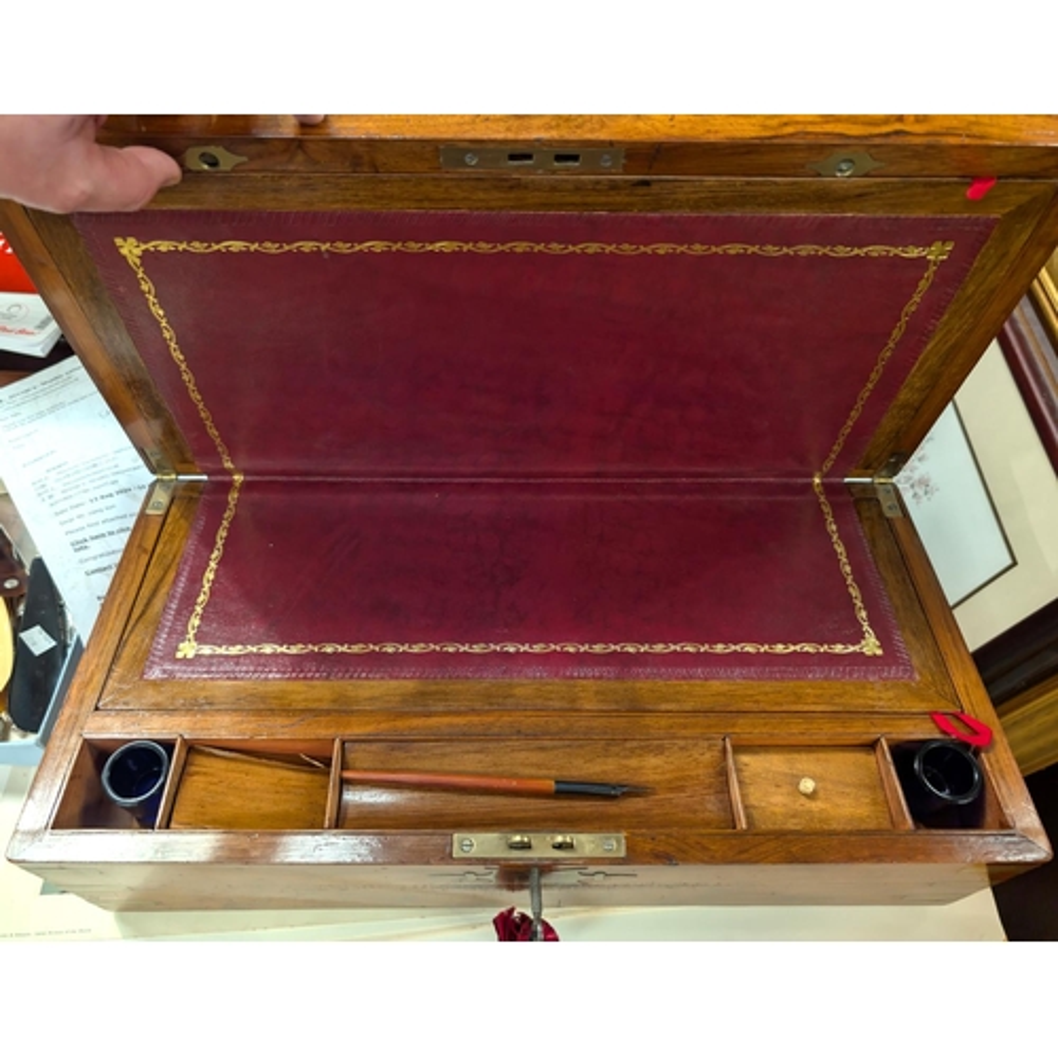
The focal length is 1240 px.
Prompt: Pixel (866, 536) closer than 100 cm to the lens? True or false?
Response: true

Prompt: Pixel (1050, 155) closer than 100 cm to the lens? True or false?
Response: true

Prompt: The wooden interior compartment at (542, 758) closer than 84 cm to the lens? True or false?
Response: true

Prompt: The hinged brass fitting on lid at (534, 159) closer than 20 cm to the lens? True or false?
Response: false

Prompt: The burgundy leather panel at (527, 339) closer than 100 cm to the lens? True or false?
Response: true

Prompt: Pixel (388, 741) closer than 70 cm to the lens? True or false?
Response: true

